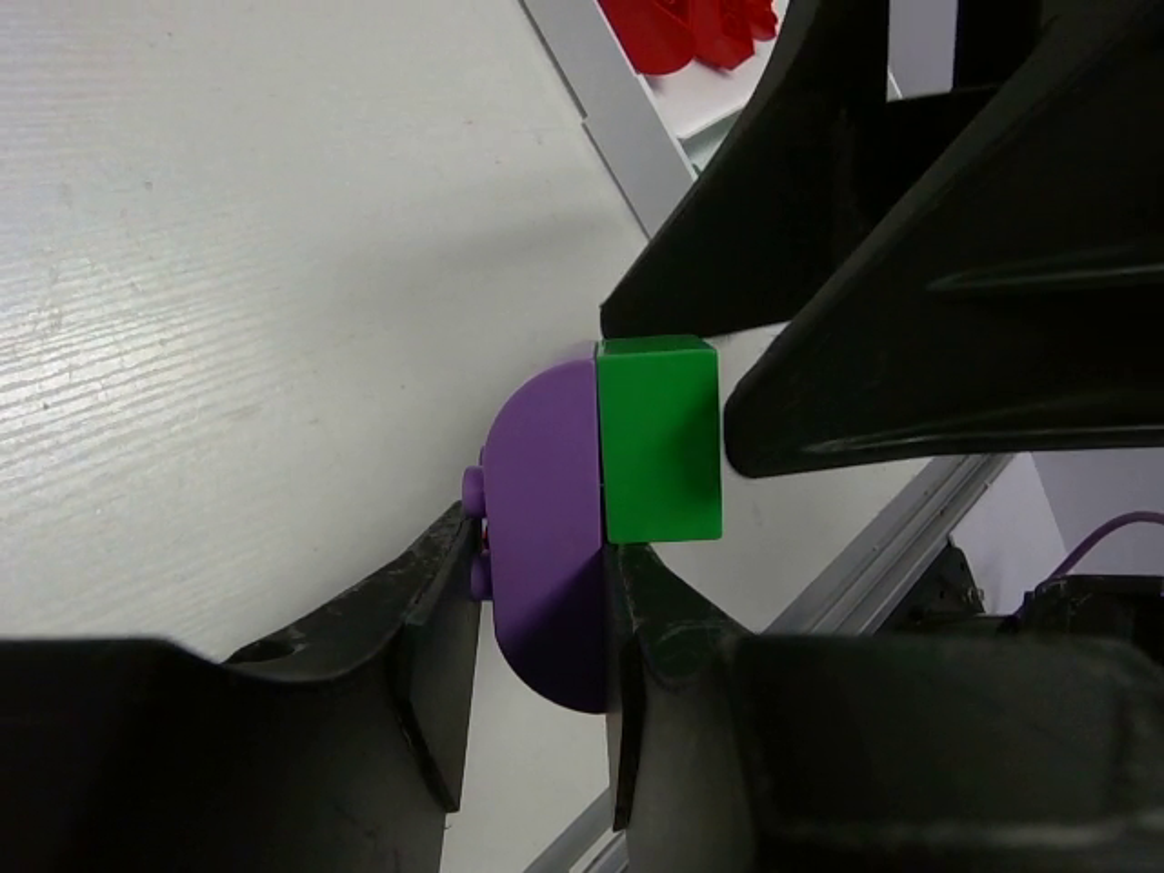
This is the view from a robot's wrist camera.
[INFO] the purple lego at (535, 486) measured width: 0.019 meters
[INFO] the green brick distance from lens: 0.114 meters
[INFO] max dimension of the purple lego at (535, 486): 0.054 meters
